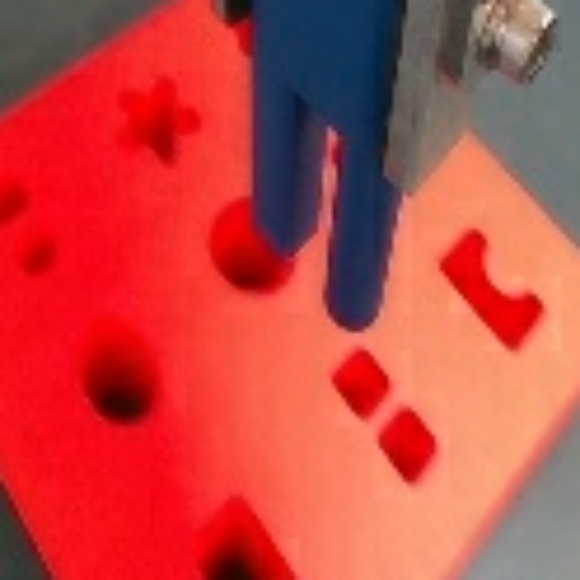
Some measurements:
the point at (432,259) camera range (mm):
314
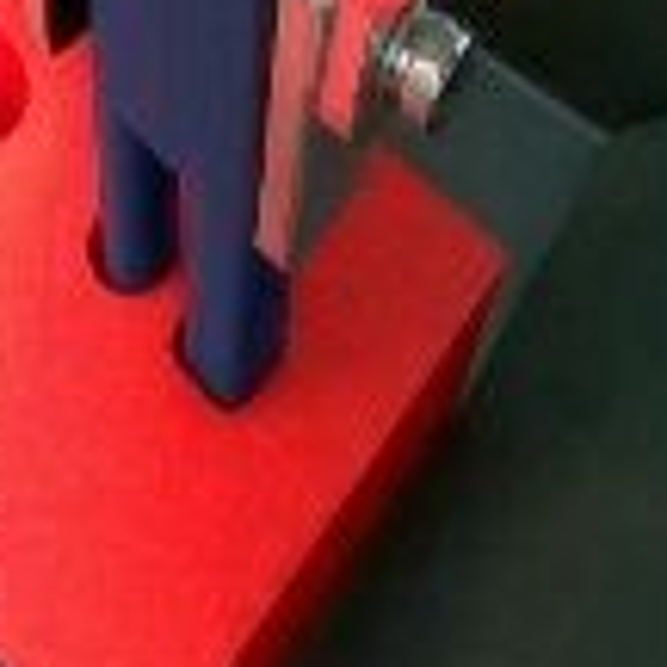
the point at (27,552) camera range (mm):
162
